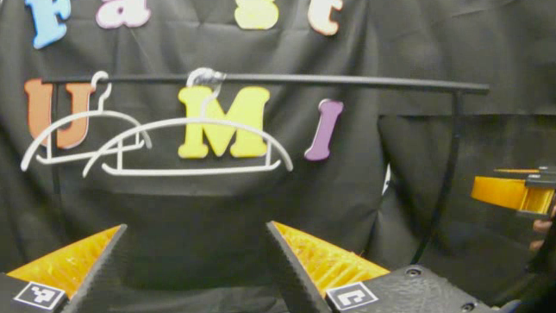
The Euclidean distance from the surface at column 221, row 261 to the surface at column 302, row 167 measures 480 millimetres.
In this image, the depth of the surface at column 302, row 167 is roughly 973 millimetres.
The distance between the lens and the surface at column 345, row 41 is 957 millimetres.
